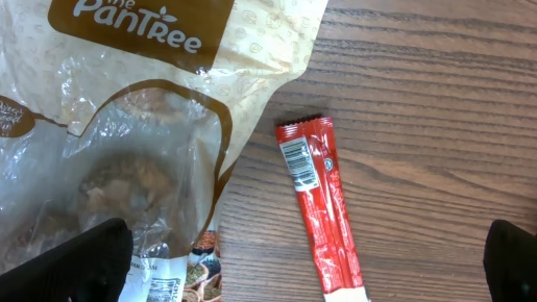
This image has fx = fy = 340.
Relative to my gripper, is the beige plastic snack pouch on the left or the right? Left
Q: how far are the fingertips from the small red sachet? Approximately 10.5 cm
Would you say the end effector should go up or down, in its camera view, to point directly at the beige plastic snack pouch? Up
